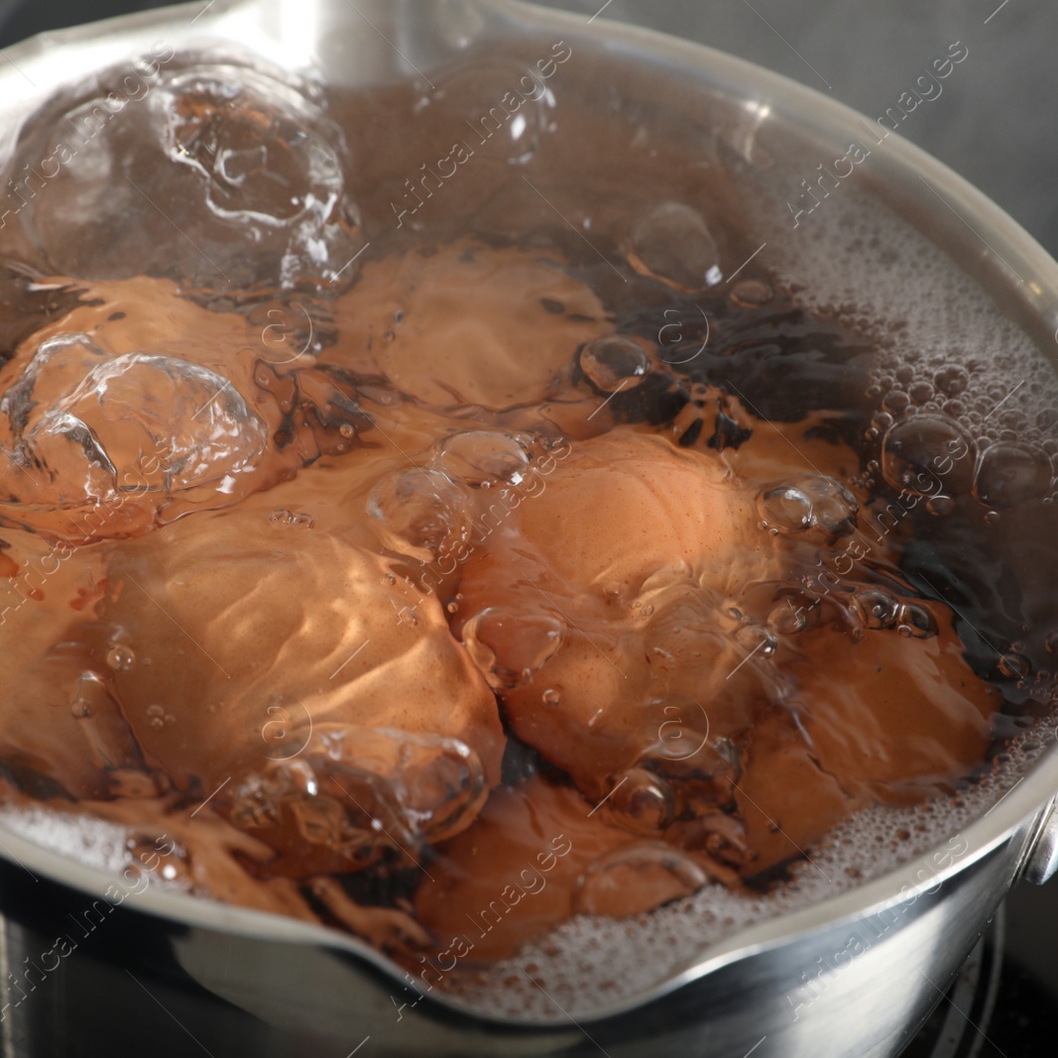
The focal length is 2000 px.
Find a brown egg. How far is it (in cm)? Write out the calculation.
Location: (299, 687)
Edges: (119, 547), (471, 817)
Size in the image = √((471 − 119)² + (817 − 547)²) = 444 px
Real size ≈ 5.0 cm
Distance = focal length × real size / size in the image = 2000 × 5.0 / 444 = 22.5 cm
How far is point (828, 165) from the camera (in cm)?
27.4
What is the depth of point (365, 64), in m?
0.294
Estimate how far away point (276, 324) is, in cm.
28.4
